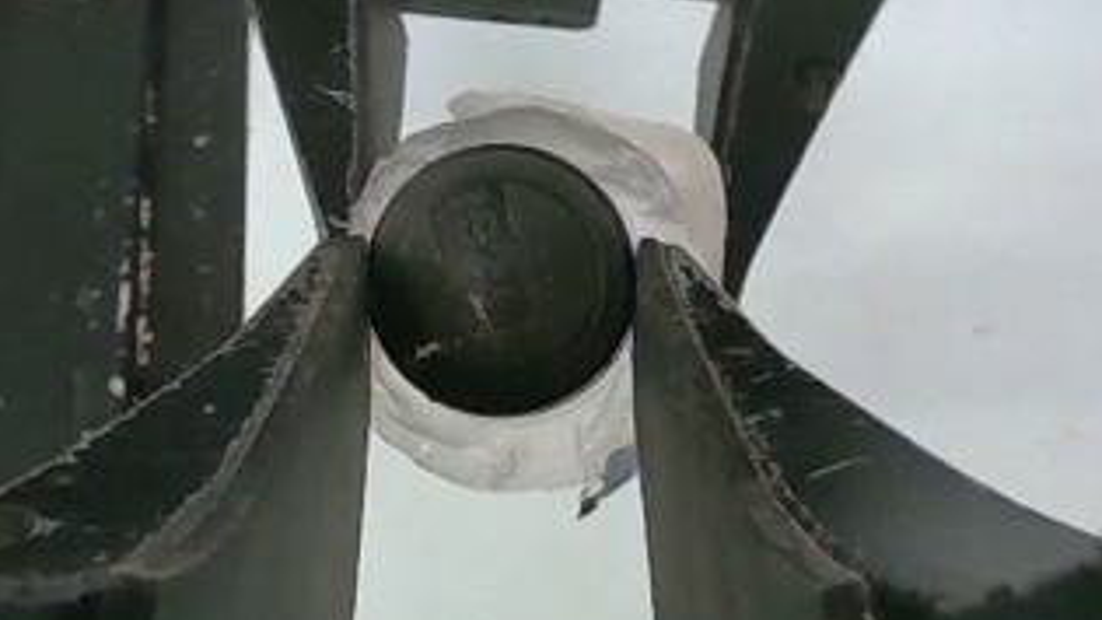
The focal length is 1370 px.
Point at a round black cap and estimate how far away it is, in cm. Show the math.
Position in the image: (502, 292)
Opposite edges: (500, 148), (500, 415)
Size in pixels = 415 − 148 = 267 px
True size ≈ 2.9 cm
Depth = focal length × true size / size in pixels = 1370 × 2.9 / 267 = 14.9 cm
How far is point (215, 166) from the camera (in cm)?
42.7
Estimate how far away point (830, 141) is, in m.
0.469
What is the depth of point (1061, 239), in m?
0.464
